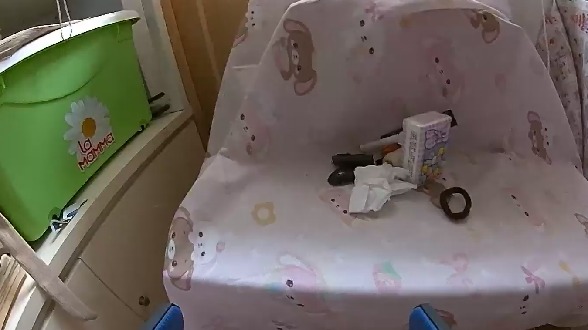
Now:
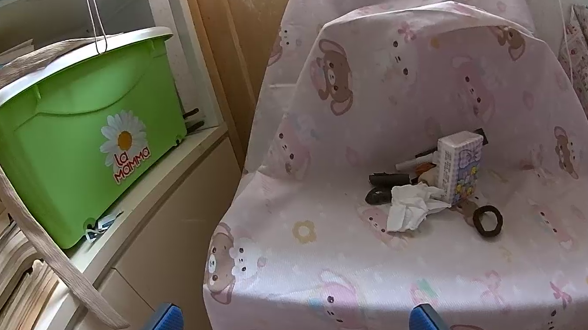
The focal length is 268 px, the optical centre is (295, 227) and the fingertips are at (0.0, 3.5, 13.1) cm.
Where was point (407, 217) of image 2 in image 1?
[370, 198]
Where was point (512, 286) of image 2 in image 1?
[481, 269]
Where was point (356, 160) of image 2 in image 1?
[319, 140]
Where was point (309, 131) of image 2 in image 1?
[271, 111]
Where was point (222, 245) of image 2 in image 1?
[181, 230]
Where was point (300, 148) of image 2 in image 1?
[261, 129]
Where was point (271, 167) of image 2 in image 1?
[232, 149]
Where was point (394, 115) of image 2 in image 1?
[358, 94]
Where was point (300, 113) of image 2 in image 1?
[262, 93]
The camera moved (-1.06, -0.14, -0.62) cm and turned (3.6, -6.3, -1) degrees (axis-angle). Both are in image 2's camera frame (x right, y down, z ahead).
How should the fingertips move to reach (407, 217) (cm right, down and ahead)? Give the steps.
In image 1: (370, 198)
Lens distortion: small
Corrected for the turn = (370, 198) rotated by (-3.6, 6.3, 1) degrees = (403, 216)
Disparity in x = 403 - 407 = -4 px, too small to triangulate
Estimated depth ≈ 24.7 cm
Right of the camera ≈ 11.0 cm
Down from the camera ≈ -1.0 cm
Offset = (right, down, depth) - fingertips = (11.0, -1.0, 24.7) - (0.0, 3.5, 13.1) = (11.0, -4.5, 11.6) cm
Would closing now pinch that exact spot? no
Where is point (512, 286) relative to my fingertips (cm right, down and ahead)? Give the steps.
In image 1: (481, 269)
Lens distortion: too large to triangulate
Estimated depth ≈ 16.7 cm
Right of the camera ≈ 18.3 cm
Down from the camera ≈ 5.0 cm
Offset = (right, down, depth) - fingertips = (18.3, 5.0, 16.7) - (0.0, 3.5, 13.1) = (18.3, 1.5, 3.6) cm
Would closing now pinch that exact spot? no
